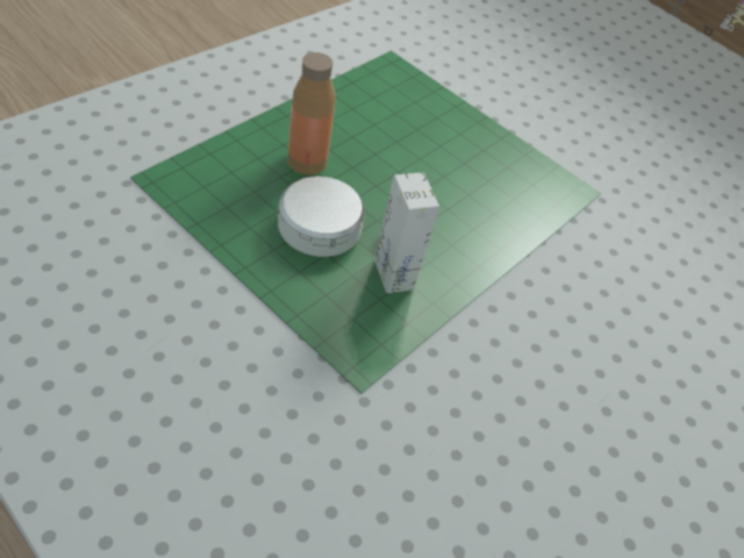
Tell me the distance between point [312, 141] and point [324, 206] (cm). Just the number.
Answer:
8.3
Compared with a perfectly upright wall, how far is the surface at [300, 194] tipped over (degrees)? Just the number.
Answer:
90
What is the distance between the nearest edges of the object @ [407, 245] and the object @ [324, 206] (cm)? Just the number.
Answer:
2.5
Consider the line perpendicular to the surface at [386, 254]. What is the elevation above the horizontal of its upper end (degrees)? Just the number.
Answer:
0
